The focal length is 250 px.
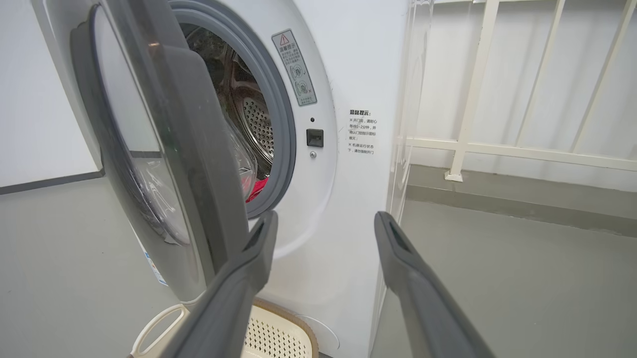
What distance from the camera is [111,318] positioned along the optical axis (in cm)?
58.4

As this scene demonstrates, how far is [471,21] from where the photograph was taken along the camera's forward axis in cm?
83.9

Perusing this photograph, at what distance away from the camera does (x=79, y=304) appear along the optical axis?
625 millimetres

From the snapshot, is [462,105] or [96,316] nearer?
[96,316]

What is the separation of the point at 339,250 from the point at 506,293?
0.556 m

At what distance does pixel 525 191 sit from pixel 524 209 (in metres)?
0.092

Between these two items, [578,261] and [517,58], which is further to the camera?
[517,58]

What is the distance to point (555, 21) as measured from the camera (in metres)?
0.751

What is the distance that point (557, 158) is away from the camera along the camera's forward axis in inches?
34.21

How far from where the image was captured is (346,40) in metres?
0.228

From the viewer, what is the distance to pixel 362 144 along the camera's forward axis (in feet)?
0.871

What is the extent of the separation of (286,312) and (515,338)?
495 millimetres

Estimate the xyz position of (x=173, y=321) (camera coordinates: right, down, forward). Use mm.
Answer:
(-257, 257, 434)

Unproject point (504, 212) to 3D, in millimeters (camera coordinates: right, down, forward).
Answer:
(707, 124, 897)

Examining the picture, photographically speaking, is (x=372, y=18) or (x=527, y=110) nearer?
(x=372, y=18)

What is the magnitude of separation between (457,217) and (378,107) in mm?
824

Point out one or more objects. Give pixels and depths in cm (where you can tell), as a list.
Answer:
- clothes [256,188]
- white railing [468,114]: 91.8 cm
- white washing machine [348,199]: 30.1 cm

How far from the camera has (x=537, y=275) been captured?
2.117ft
